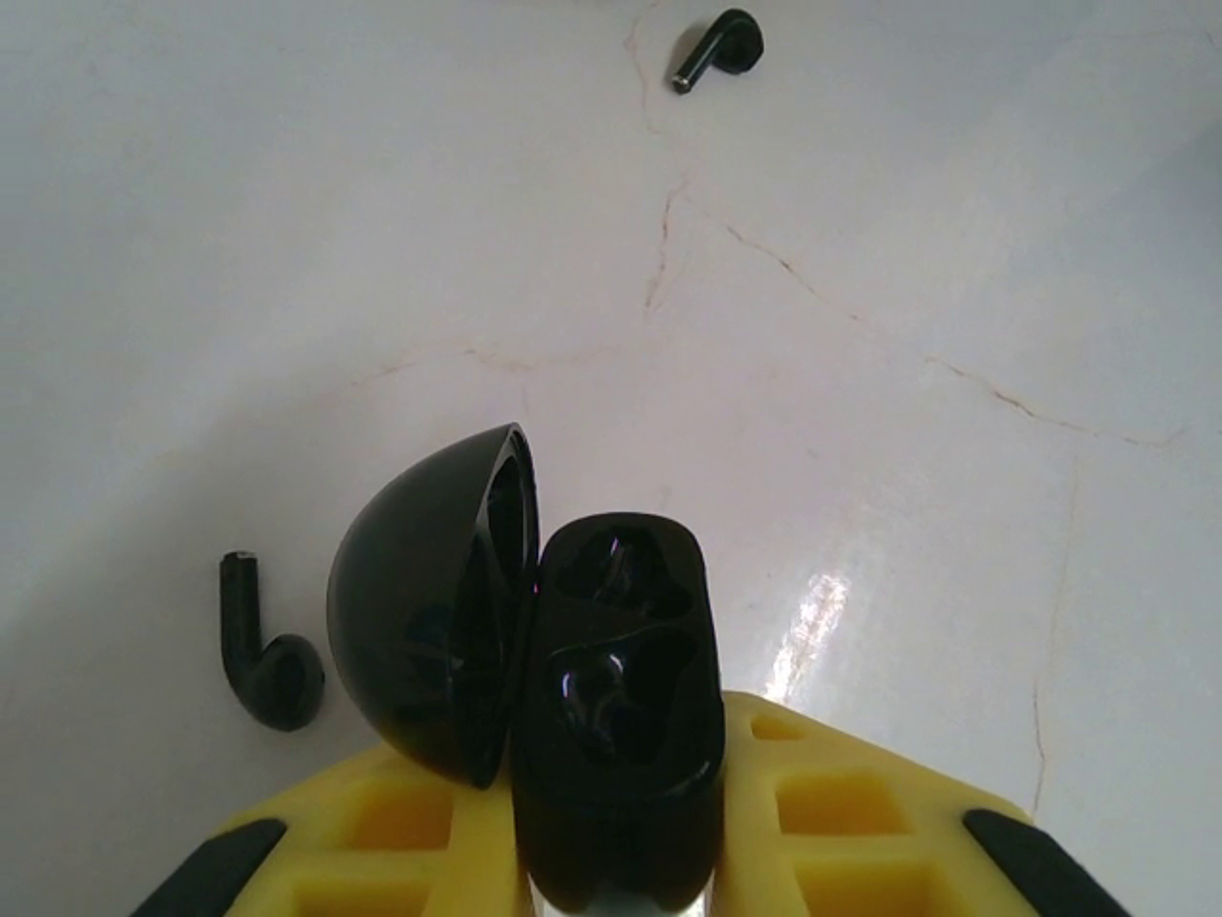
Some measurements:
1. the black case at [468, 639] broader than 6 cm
Nope.
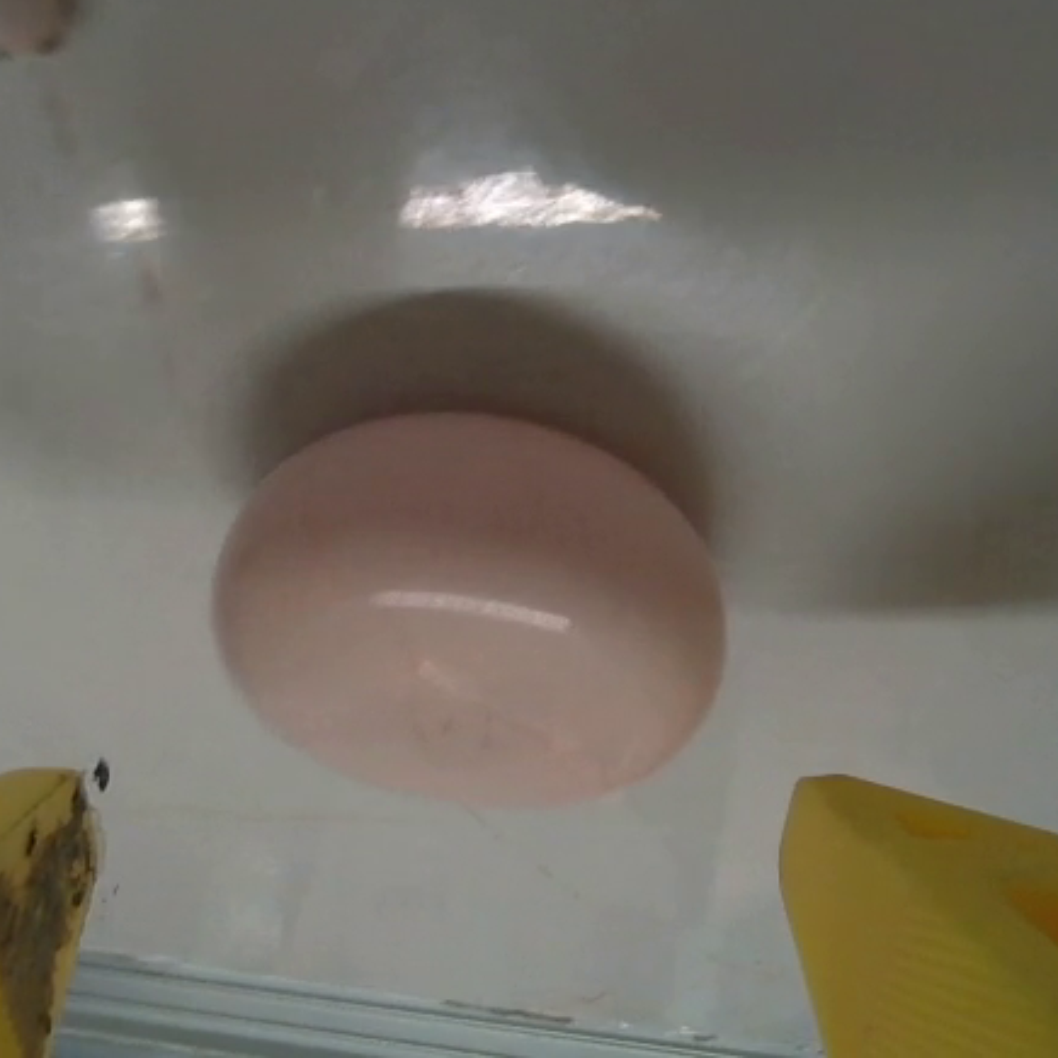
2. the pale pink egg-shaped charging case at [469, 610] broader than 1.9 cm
Yep.
